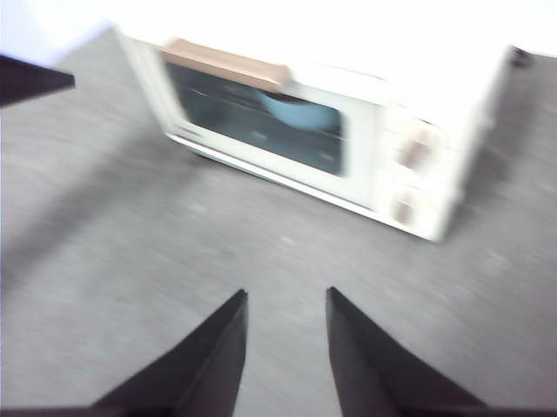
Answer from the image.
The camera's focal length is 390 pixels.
TCP approach offset of the blue bowl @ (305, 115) - 28.6 centimeters
left-right and up-down from the tool axis to the blue bowl - right 1.9 centimeters, up 1.8 centimeters
